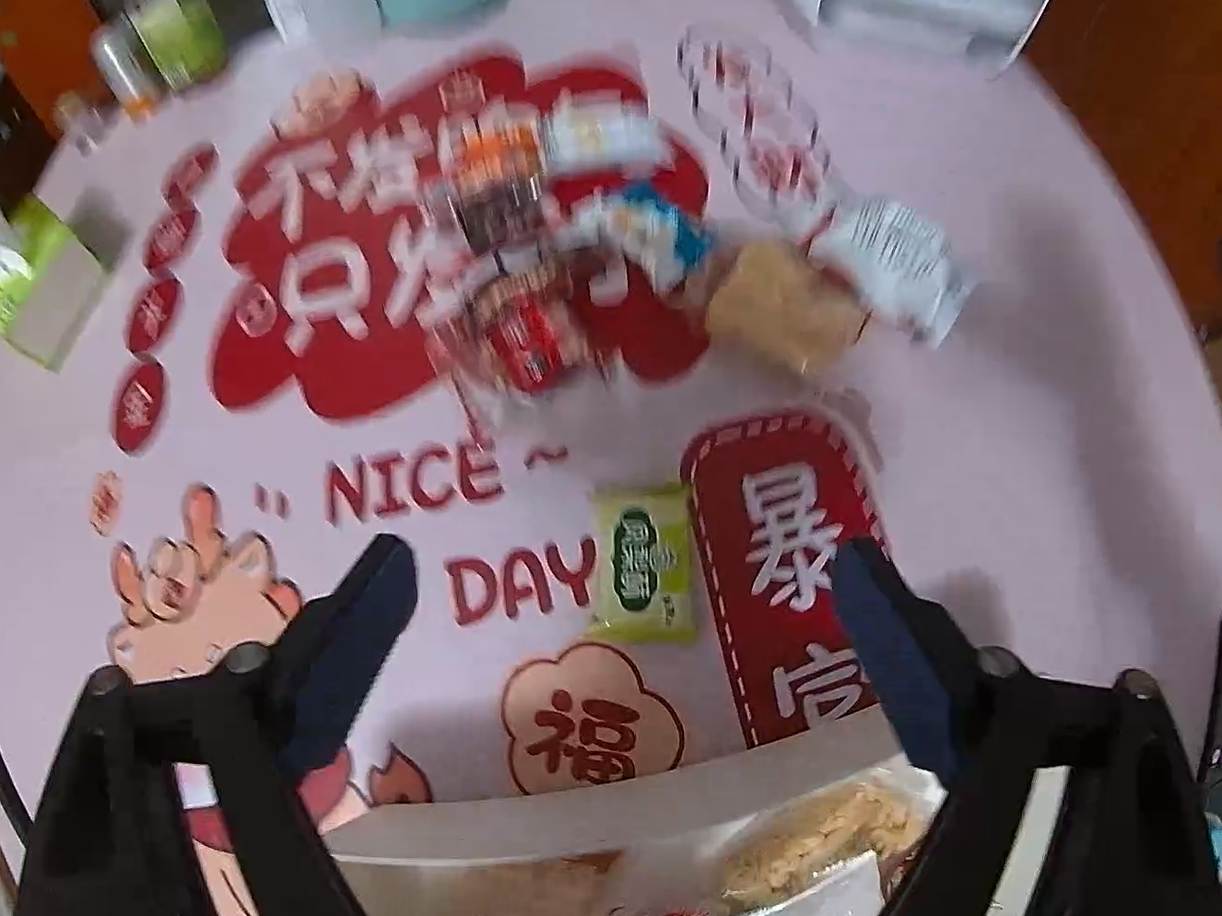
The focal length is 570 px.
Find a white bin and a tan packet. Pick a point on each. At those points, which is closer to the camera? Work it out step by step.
White bin: pixel (582, 826), depth: about 15.4 cm
Tan packet: pixel (781, 307), depth: about 26.9 cm
Comparison: 15.4 < 26.9
Answer: white bin
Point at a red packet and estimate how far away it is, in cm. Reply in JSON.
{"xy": [526, 334], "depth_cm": 25.6}
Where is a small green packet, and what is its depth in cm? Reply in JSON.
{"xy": [641, 560], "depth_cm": 23.3}
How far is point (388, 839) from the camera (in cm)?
14.5
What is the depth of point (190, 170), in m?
0.34
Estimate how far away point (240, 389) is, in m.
0.27
